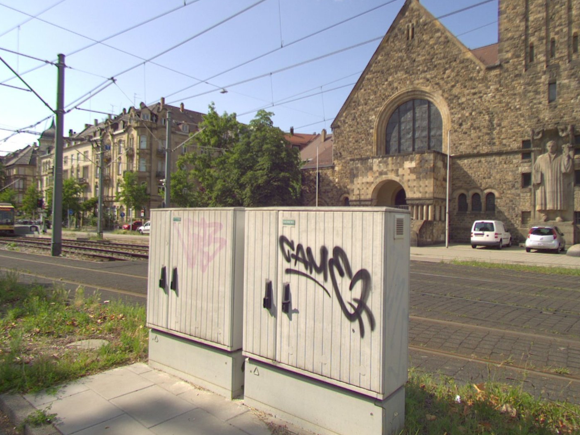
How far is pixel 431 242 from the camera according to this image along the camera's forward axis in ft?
97.1

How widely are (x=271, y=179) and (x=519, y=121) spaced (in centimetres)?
2070

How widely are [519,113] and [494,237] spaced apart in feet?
33.3

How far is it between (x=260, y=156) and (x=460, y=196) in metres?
18.0

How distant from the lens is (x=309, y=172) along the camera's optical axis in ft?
140

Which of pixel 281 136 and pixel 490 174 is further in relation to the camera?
pixel 281 136

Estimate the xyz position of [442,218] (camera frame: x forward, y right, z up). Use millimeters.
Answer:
(31821, 11802, -75)

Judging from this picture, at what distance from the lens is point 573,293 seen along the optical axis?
28.2 ft

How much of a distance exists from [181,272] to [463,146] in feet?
91.3

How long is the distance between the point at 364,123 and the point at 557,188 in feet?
54.7

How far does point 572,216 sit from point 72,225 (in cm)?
6884

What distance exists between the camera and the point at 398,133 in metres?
36.8

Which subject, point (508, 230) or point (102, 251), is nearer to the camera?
point (102, 251)

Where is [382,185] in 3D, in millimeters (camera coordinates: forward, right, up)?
(33750, 7571, 2557)

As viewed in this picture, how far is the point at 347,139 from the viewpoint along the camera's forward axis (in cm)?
3959

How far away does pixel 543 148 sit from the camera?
94.1 feet

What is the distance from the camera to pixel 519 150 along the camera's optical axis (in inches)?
1160

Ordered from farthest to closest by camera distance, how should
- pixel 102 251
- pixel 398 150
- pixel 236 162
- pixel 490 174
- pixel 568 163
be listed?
pixel 236 162
pixel 398 150
pixel 490 174
pixel 568 163
pixel 102 251

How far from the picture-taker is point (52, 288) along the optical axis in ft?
25.5

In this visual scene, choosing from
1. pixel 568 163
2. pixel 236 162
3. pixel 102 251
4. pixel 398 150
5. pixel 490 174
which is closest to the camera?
pixel 102 251

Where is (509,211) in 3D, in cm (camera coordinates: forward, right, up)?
(2997, 1596, 40)

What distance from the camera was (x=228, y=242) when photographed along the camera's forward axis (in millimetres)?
3139

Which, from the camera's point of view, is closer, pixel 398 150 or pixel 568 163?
pixel 568 163
